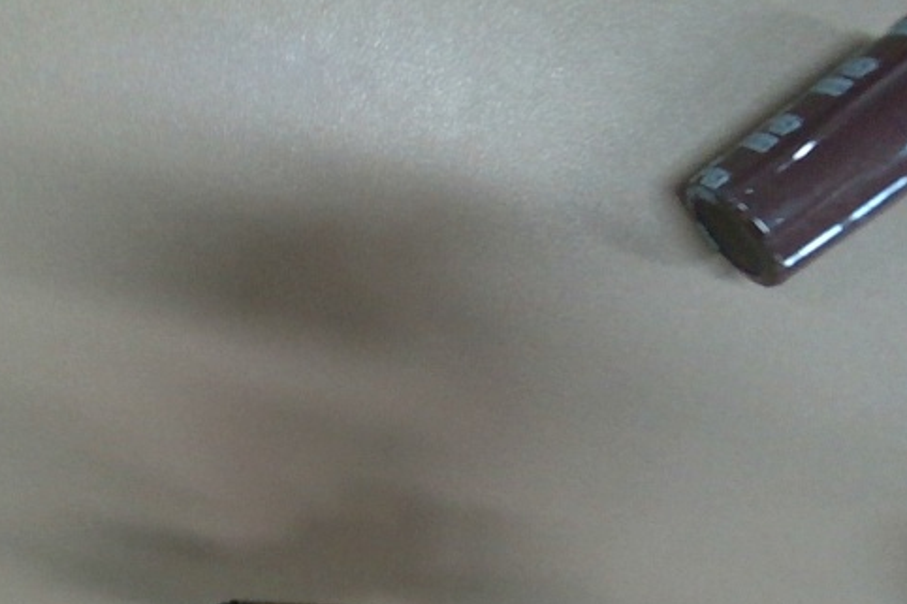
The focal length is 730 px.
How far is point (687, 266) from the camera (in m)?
0.175
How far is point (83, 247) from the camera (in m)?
0.181
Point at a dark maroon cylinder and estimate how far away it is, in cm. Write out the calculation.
Pixel: (819, 149)
Edge pixels: (799, 90), (882, 209)
Size in the image = √((882 - 799)² + (209 - 90)²) = 145 px
Physical size ≈ 3.0 cm
Distance from the camera = focal length · physical size / size in the image = 730 · 3.0 / 145 = 15.1 cm
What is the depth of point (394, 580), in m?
0.206
